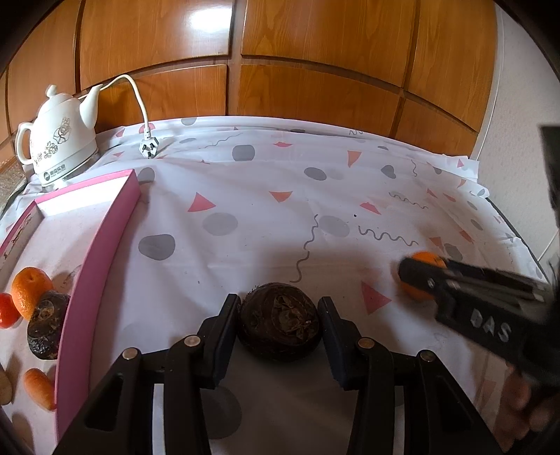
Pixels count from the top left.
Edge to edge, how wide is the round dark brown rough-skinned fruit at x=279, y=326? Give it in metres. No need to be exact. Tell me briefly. 0.04 metres, roughly.
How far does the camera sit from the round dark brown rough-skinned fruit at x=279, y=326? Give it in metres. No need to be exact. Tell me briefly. Depth: 0.10 metres.
